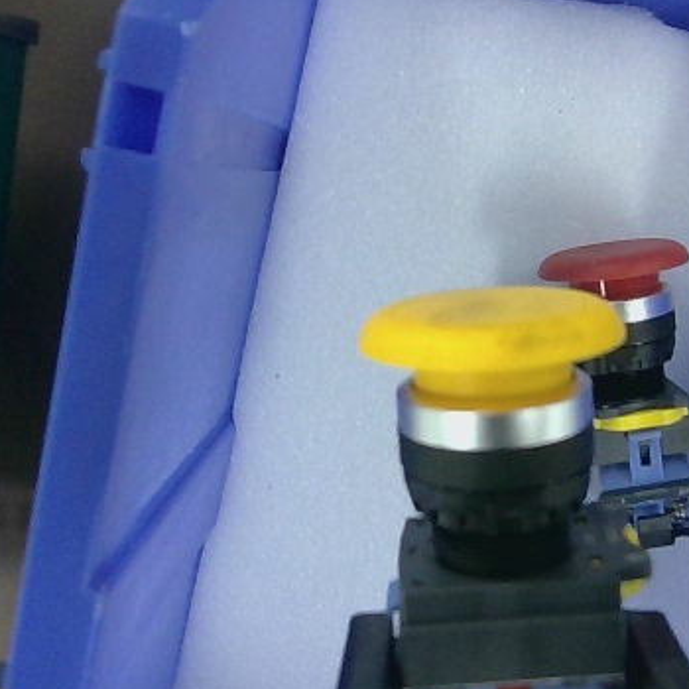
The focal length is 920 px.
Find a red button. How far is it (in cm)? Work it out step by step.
Pixel: (613, 268)
Opposite edges: (542, 278), (681, 264)
Apparent span = sqrt((681 - 542)^2 + (278 - 264)^2) = 140 px
Physical span ≈ 3.5 cm
Distance from the camera = focal length * physical span / apparent span = 920 * 3.5 / 140 = 23.0 cm
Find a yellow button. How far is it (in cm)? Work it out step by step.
Pixel: (489, 347)
Opposite edges: (361, 348), (611, 348)
Apparent span = 611 - 361 = 250 px
Physical span ≈ 4.1 cm
Distance from the camera = focal length * physical span / apparent span = 920 * 4.1 / 250 = 15.1 cm
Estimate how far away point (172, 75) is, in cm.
14.5
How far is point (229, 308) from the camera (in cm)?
22.8
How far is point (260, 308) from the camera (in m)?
0.260
